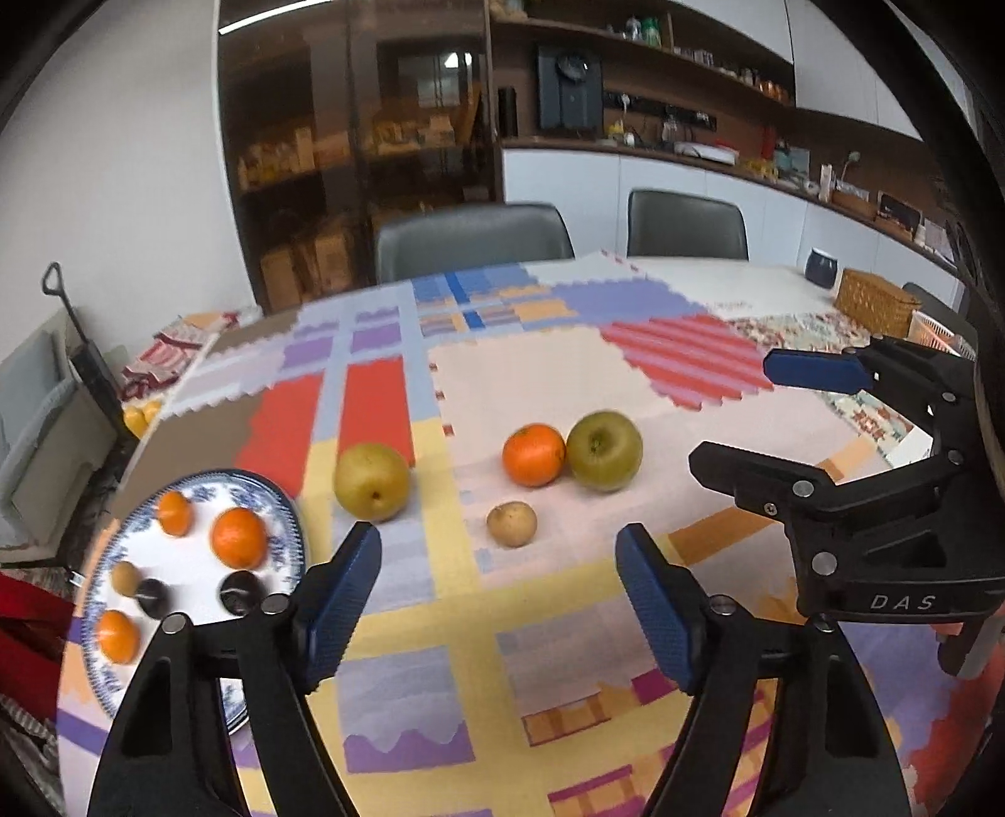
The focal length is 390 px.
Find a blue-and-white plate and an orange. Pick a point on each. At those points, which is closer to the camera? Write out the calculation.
Blue-and-white plate: pixel (186, 565), depth ≈ 19.3 cm
Orange: pixel (535, 449), depth ≈ 23.4 cm
Compare the depths: 19.3 < 23.4
Answer: blue-and-white plate
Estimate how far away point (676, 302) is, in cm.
49.7
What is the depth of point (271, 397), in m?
0.353
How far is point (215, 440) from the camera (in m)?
0.304
